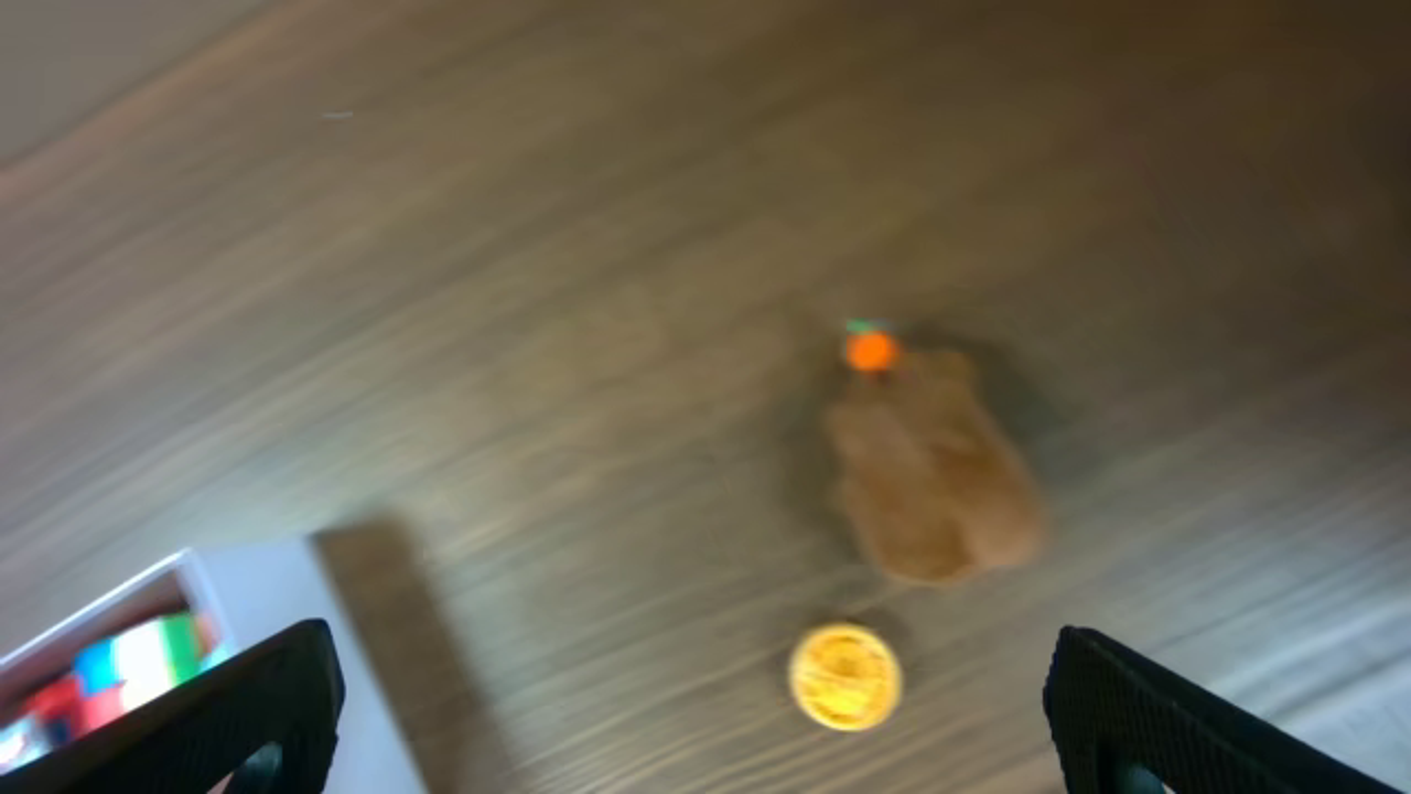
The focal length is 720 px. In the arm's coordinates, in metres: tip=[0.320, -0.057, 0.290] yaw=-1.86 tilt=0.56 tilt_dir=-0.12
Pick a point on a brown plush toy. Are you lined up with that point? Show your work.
Brown plush toy: pixel (938, 495)
Going straight down, the gripper lands at: (757, 524)
Offset right in the picture ≈ 0.078 m
Offset up in the picture ≈ 0.018 m
Picture right, in the arm's axes = (cos(yaw), sin(yaw)) = (cos(-1.86), sin(-1.86)) = (-0.285, -0.958)
Picture up, in the arm's axes = (-sin(yaw), cos(yaw)) = (0.958, -0.285)
Move = offset right × picture right + offset up × picture up = 0.078 × (-0.285, -0.958) + 0.018 × (0.958, -0.285) = (-0.005, -0.080) m
New position = tip + move = (0.320, -0.057) + (-0.005, -0.080) = (0.315, -0.137) m
Distance to move = √((-0.005)² + (-0.080)²) = 0.080 m
Lined up (within 0.02 m)? 0.080 ≥ 0.02, so no
